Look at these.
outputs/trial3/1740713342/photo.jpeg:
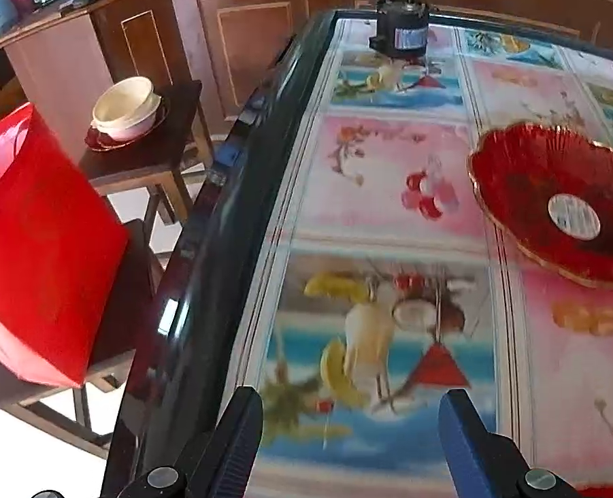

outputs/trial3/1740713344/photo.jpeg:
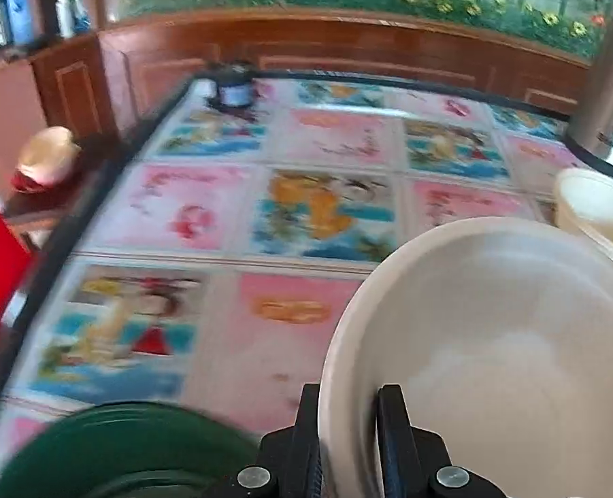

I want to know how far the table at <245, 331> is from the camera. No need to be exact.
about 29 cm

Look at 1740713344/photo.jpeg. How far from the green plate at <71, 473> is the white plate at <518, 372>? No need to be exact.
about 21 cm

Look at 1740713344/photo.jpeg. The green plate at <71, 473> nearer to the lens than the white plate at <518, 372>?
nope

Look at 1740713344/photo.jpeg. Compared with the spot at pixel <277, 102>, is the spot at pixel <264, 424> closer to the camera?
yep

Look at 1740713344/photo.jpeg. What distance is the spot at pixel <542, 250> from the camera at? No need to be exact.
about 13 cm

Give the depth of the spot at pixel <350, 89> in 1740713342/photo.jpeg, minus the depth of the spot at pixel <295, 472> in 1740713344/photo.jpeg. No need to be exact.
30 cm

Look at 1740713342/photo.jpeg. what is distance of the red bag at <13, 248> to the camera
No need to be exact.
about 36 cm

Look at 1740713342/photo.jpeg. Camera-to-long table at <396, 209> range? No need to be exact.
about 28 cm

